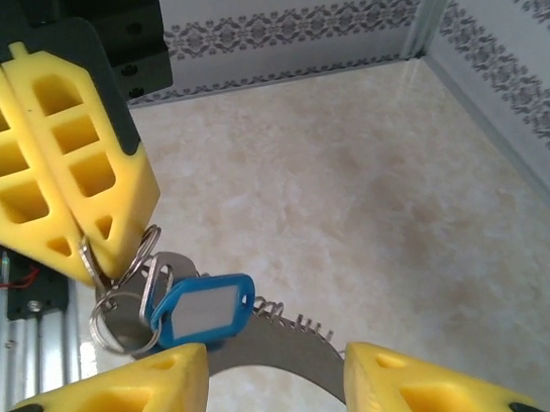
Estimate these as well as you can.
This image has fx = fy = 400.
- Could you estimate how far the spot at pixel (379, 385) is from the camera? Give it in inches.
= 2.7
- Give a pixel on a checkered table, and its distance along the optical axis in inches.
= Not in the image.
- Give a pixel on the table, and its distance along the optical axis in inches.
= (355, 168), 25.7 in
